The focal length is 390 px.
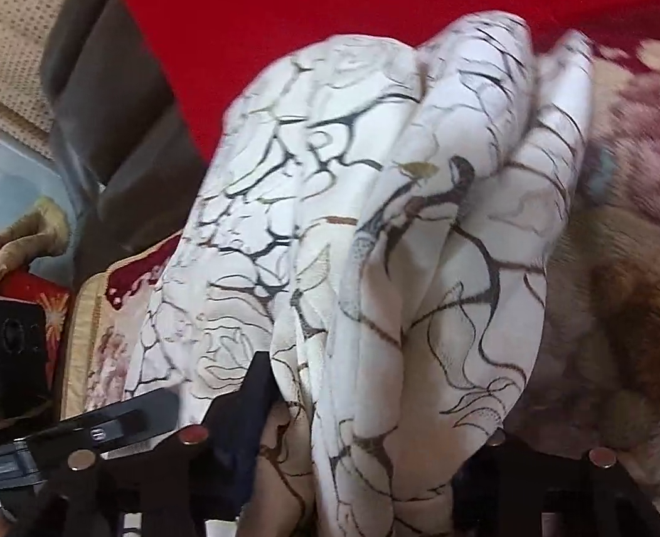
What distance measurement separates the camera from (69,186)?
946mm

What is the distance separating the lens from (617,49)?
0.16m

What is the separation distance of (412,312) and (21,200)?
1375 millimetres

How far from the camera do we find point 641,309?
10.6 centimetres

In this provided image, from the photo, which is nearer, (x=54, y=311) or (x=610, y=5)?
(x=610, y=5)

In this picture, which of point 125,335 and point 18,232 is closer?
point 125,335

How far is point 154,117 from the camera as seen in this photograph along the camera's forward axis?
1.814ft

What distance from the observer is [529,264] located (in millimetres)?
84

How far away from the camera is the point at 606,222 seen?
0.13m

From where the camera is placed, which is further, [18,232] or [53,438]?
[18,232]

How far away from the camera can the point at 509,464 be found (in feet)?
0.22

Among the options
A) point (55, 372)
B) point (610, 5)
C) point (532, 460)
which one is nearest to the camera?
point (532, 460)

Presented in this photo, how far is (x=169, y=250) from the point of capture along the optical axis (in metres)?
0.59

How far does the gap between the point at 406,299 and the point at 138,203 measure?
67.5 centimetres

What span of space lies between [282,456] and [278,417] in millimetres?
11

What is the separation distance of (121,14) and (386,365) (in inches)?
25.66

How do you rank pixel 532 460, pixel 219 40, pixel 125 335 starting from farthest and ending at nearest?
pixel 125 335, pixel 219 40, pixel 532 460

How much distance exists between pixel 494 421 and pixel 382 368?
32 millimetres

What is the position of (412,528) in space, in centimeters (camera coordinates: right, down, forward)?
(1.8, 5.9, 7.2)

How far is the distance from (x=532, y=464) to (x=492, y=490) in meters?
0.01

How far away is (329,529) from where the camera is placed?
0.07 metres

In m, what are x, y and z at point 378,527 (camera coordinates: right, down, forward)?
(0.010, 0.055, 0.068)

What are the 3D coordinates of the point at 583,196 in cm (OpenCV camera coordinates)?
(11.4, -3.2, 14.4)
